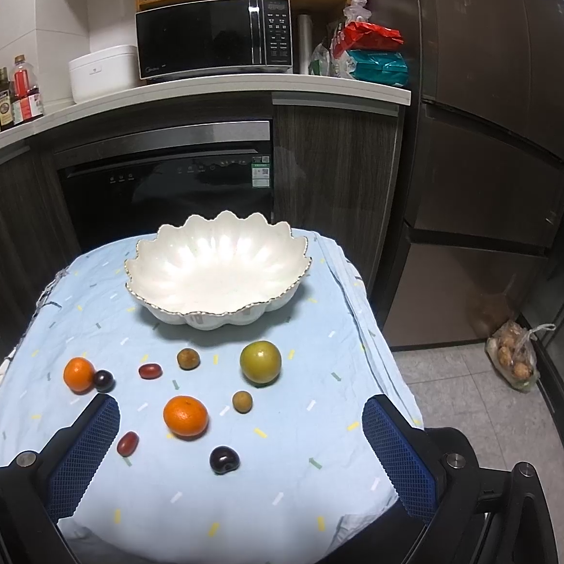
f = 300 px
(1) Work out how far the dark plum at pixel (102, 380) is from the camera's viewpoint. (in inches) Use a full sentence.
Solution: From where the picture was taken, the dark plum at pixel (102, 380) is about 13.0 inches away.
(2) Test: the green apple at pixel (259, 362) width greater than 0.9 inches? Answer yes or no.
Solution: yes
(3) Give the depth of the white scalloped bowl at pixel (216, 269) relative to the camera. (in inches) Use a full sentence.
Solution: Seen from the camera, the white scalloped bowl at pixel (216, 269) lies at a depth of 20.3 inches.
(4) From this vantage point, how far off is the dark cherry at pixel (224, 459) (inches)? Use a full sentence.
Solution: The distance between the lens and the dark cherry at pixel (224, 459) is 10.0 inches.
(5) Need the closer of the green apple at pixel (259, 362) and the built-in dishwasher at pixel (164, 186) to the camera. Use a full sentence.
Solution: From the camera's viewpoint, the closer of the green apple at pixel (259, 362) and the built-in dishwasher at pixel (164, 186) is the green apple.
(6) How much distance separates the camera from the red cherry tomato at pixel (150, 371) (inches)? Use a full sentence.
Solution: The red cherry tomato at pixel (150, 371) sits 13.7 inches from the camera.
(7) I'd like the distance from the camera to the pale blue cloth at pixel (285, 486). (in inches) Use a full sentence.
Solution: The distance from the camera to the pale blue cloth at pixel (285, 486) is 9.6 inches.
